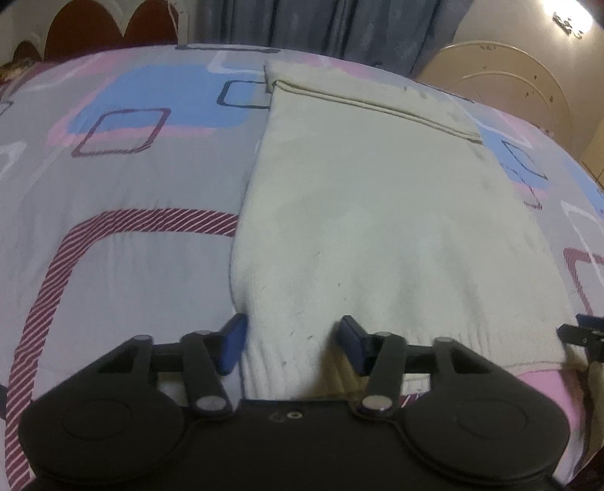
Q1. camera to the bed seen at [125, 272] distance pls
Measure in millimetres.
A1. ~154 mm

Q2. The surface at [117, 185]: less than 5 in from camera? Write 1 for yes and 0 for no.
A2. 0

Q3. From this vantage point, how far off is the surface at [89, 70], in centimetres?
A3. ~36.4 cm

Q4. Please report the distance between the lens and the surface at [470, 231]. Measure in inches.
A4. ~9.4 in

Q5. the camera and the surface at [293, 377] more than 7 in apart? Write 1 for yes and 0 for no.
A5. 0

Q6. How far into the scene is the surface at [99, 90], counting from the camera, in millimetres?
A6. ~311 mm

